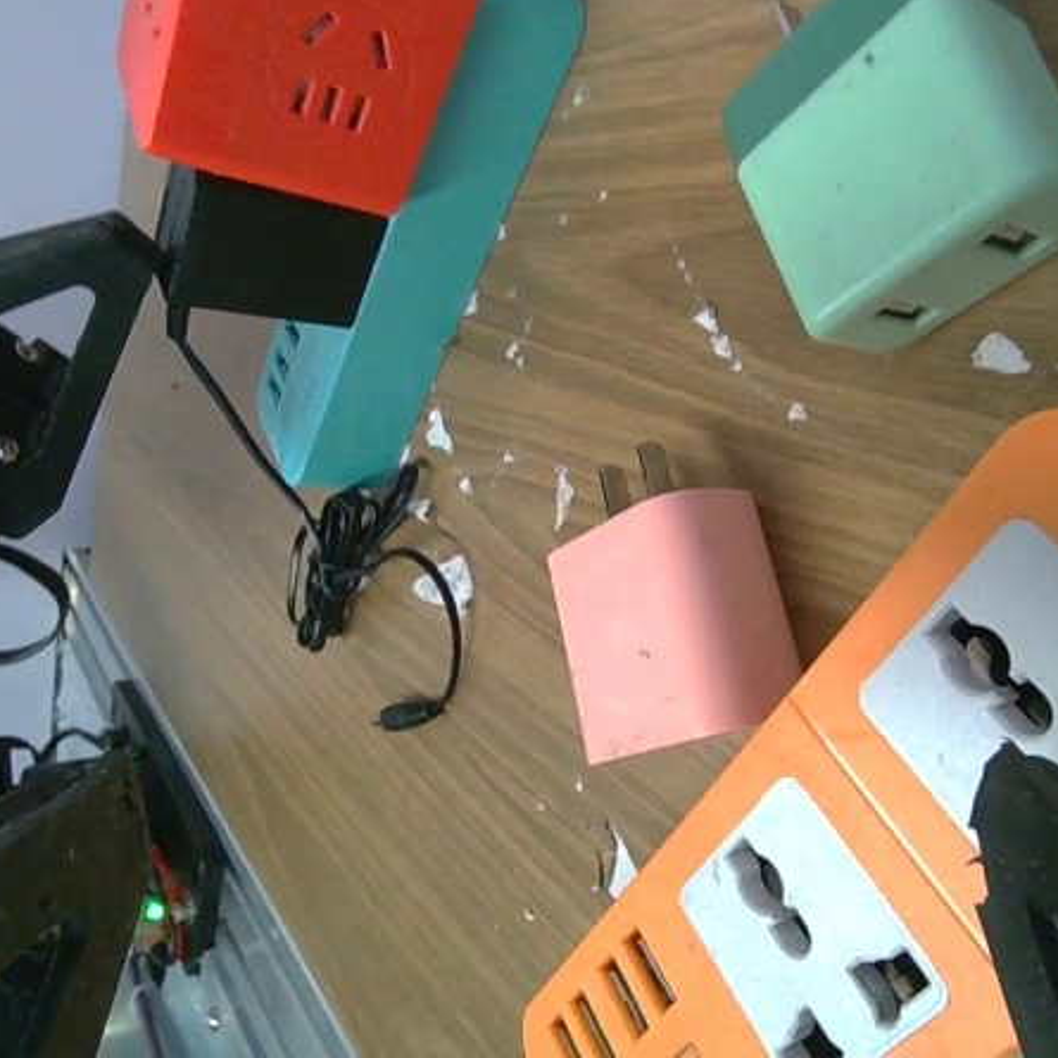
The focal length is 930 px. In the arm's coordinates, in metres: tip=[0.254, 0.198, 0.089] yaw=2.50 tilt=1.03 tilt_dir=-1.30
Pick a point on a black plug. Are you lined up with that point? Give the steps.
Black plug: pixel (405, 714)
Where the gripper would land if lowered straight down: (844, 755)
Offset right in the image: about -0.174 m
Offset up in the image: about -0.015 m, after correcting for the viewing angle (in raw pixels, the point is above the landing spot)
Image right, in the arm's axes = (cos(yaw), sin(yaw)) = (cos(2.50), sin(2.50)) = (-0.801, 0.598)
Image up, in the arm's axes = (-sin(yaw), cos(yaw)) = (-0.598, -0.801)
Move = offset right * image right + offset up * image up = -0.174 * (-0.801, 0.598) + (-0.015) * (-0.598, -0.801) = (0.148, -0.092) m
Goal = tip + move = (0.254, 0.198) + (0.148, -0.092) = (0.402, 0.106) m
Distance to move = sqrt(0.148^2 + (-0.092)^2) = 0.174 m
Lined up (within 0.02 m)? 0.174 >= 0.02, so no
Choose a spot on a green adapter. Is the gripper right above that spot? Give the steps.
Green adapter: pixel (909, 143)
Where the gripper would land if lowered straight down: (844, 755)
Offset right in the image: about 0.012 m
Offset up in the image: about 0.081 m
Image right, in the arm's axes = (cos(yaw), sin(yaw)) = (cos(2.50), sin(2.50)) = (-0.801, 0.598)
Image up, in the arm's axes = (-sin(yaw), cos(yaw)) = (-0.598, -0.801)
Move = offset right * image right + offset up * image up = 0.012 * (-0.801, 0.598) + 0.081 * (-0.598, -0.801) = (-0.058, -0.058) m
Goal = tip + move = (0.254, 0.198) + (-0.058, -0.058) = (0.196, 0.140) m
Distance to move = sqrt((-0.058)^2 + (-0.058)^2) = 0.082 m
Lined up (within 0.02 m)? 0.082 >= 0.02, so no
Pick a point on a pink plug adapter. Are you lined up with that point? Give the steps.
Pink plug adapter: pixel (671, 605)
Where the gripper would land if lowered straight down: (844, 755)
Offset right in the image: about -0.037 m
Offset up in the image: about 0.020 m
Image right, in the arm's axes = (cos(yaw), sin(yaw)) = (cos(2.50), sin(2.50)) = (-0.801, 0.598)
Image up, in the arm's axes = (-sin(yaw), cos(yaw)) = (-0.598, -0.801)
Move = offset right * image right + offset up * image up = -0.037 * (-0.801, 0.598) + 0.020 * (-0.598, -0.801) = (0.018, -0.038) m
Goal = tip + move = (0.254, 0.198) + (0.018, -0.038) = (0.272, 0.160) m
Distance to move = sqrt(0.018^2 + (-0.038)^2) = 0.042 m
Lined up (within 0.02 m)? 0.042 >= 0.02, so no
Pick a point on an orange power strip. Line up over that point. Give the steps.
Orange power strip: pixel (802, 926)
Where the gripper would land if lowered straight down: (844, 755)
Offset right in the image: about -0.012 m
Offset up in the image: about -0.027 m
Image right, in the arm's axes = (cos(yaw), sin(yaw)) = (cos(2.50), sin(2.50)) = (-0.801, 0.598)
Image up, in the arm's axes = (-sin(yaw), cos(yaw)) = (-0.598, -0.801)
Move = offset right * image right + offset up * image up = -0.012 * (-0.801, 0.598) + (-0.027) * (-0.598, -0.801) = (0.026, 0.014) m
Goal = tip + move = (0.254, 0.198) + (0.026, 0.014) = (0.280, 0.212) m
Distance to move = sqrt(0.026^2 + 0.014^2) = 0.030 m
Lined up before the move (within 0.02 m)? 0.030 >= 0.02, so no
